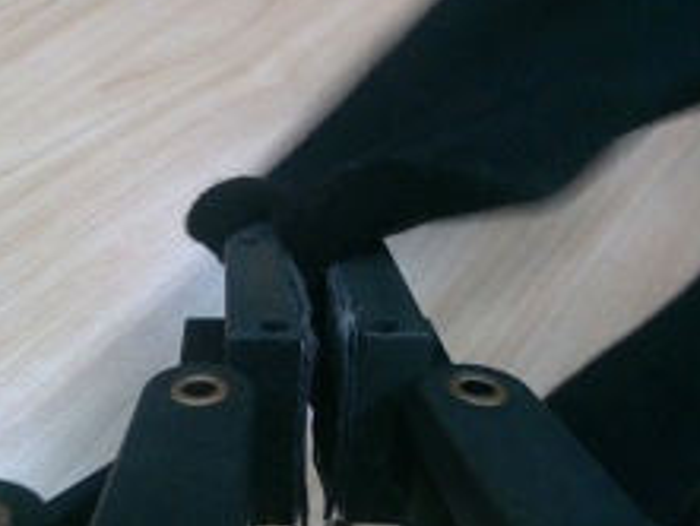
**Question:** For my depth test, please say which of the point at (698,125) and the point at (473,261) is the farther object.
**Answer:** the point at (698,125)

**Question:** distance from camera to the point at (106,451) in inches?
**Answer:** Around 6.8 in.

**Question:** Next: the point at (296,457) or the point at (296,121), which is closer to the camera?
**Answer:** Closer: the point at (296,457)

